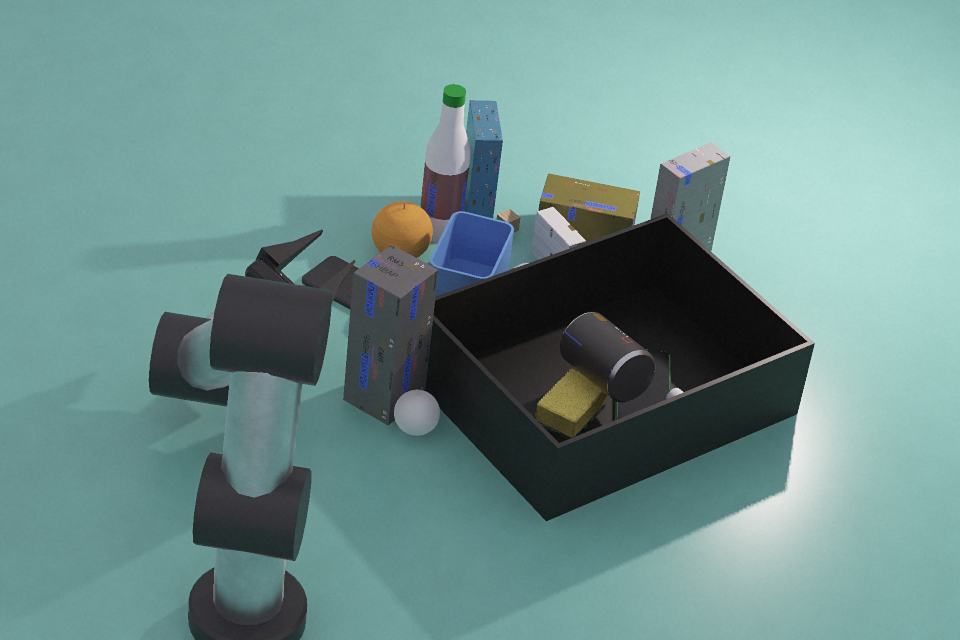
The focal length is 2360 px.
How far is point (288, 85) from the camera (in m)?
3.479
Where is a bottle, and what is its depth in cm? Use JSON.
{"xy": [446, 163], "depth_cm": 313.9}
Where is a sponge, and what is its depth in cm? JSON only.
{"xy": [570, 405], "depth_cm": 293.4}
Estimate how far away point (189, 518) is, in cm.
277.2
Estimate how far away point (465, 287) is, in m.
2.963
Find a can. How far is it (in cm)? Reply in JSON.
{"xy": [607, 357], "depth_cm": 290.8}
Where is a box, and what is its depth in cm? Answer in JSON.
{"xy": [693, 190], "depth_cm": 313.6}
